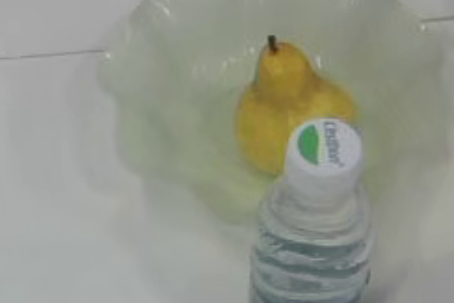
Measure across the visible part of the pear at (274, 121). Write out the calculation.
True span ≈ 6.8 cm
Opposite edges: (243, 155), (319, 72)
Span in pixels = √((319 − 243)² + (155 − 72)²) = 113 px
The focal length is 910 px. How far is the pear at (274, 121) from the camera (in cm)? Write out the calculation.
Distance from the camera = focal length × true span ÷ span in pixels = 910 × 6.8 ÷ 113 = 54.8 cm
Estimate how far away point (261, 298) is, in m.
0.458
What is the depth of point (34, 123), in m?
0.619
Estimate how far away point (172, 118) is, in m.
0.604
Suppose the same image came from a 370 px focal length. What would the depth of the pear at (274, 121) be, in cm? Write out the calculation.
Distance from the camera = focal length × true span ÷ span in pixels = 370 × 6.8 ÷ 113 = 22.3 cm
